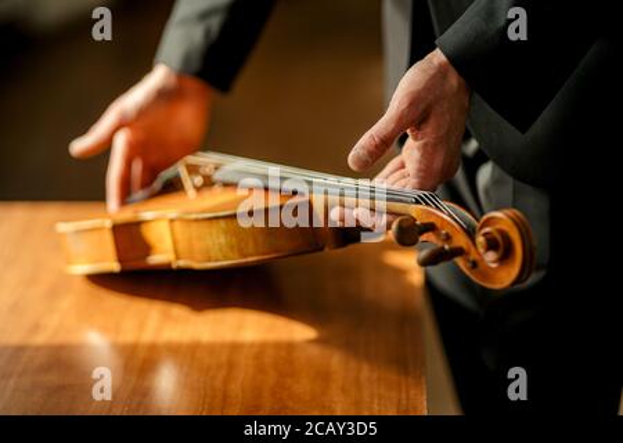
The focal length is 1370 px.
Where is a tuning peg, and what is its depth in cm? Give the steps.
Location: (439, 255)
Opposite edges: (418, 259), (464, 249)
Apparent size = √((464 − 418)² + (259 − 249)²) = 47 px
Physical size ≈ 3.5 cm
Depth = focal length × physical size / apparent size = 1370 × 3.5 / 47 = 102.0 cm
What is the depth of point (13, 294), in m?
1.34
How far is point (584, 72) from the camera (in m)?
1.11
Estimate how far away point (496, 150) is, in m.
1.18
